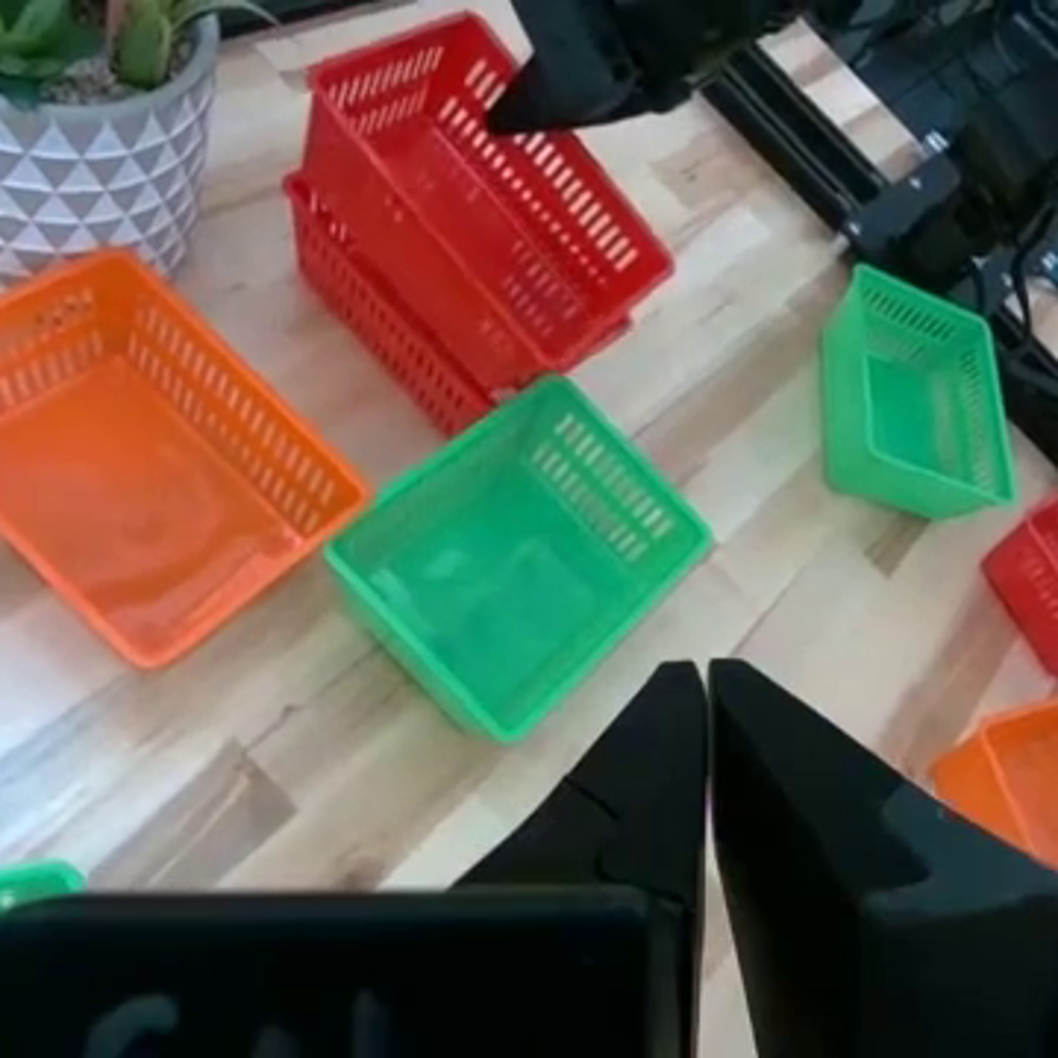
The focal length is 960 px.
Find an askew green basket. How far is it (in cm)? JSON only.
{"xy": [909, 362], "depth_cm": 68.0}
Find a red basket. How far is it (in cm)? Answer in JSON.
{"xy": [498, 230], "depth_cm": 52.3}
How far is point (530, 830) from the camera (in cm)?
6.7
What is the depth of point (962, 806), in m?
0.525
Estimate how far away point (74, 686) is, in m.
0.367
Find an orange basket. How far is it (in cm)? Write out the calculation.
Pixel: (72, 398)
Edge pixels: (6, 537), (210, 333)
Apparent size = sqrt((210 - 6)**2 + (537 - 333)**2) = 288 px
Real size ~ 11.4 cm
Distance from the camera = focal length * real size / apparent size = 960 * 11.4 / 288 = 38.0 cm
